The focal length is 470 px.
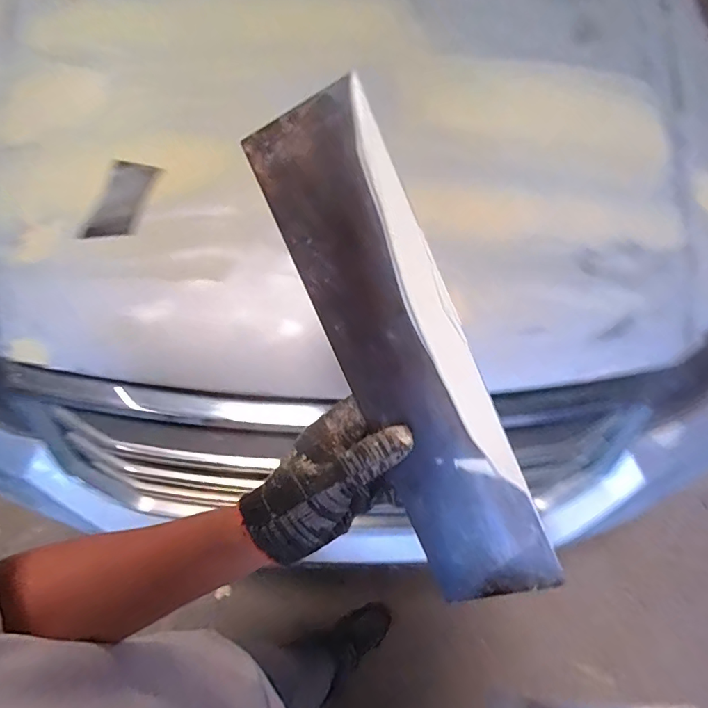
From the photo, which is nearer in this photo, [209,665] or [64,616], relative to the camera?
[64,616]

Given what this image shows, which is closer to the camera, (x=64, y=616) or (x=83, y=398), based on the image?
(x=64, y=616)

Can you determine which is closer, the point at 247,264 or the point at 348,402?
the point at 348,402

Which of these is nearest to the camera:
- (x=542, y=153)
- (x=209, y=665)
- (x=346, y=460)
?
(x=346, y=460)

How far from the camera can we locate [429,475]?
33.6 cm

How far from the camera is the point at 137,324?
23.34 inches

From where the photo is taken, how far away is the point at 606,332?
2.071 feet

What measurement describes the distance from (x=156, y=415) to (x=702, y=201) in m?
0.798

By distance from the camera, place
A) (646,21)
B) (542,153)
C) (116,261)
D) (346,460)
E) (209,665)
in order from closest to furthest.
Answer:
(346,460)
(209,665)
(116,261)
(542,153)
(646,21)

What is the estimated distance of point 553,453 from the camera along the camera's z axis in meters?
0.710

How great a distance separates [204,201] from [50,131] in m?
0.222

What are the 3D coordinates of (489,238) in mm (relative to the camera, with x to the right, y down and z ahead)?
(181, -154, 625)

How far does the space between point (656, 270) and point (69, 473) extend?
34.42 inches

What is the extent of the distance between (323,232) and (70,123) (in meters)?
0.523

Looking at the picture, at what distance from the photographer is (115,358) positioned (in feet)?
1.942

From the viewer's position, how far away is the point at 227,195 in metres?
0.618

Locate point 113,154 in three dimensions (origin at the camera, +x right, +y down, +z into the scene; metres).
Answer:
(-0.318, -0.264, 0.622)

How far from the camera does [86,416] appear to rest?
621mm

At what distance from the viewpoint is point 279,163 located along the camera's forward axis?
30.7 cm

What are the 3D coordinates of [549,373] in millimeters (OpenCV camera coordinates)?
(258, 26, 622)

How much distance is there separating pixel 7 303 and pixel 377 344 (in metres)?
0.503

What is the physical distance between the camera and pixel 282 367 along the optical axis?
60.7 cm

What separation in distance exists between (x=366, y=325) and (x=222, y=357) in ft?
1.091
